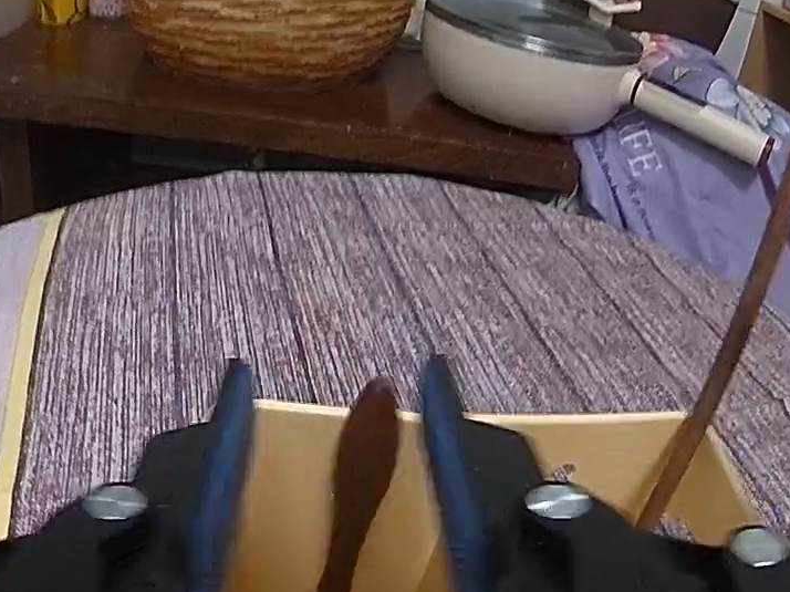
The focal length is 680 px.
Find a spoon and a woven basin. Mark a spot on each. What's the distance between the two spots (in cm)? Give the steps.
Spoon: at (368, 432), depth ≈ 16.4 cm
Woven basin: at (251, 12), depth ≈ 71.8 cm
Difference in the image plane ≈ 28.2 cm
Depth difference = 71.8 − 16.4 = 55.4 cm
Total distance = √(difference in the image plane² + depth difference²) = √(28.2² + 55.4²) = 62.2 cm
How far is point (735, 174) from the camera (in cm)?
69.5
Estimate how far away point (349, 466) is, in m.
0.169
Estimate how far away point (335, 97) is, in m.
0.813
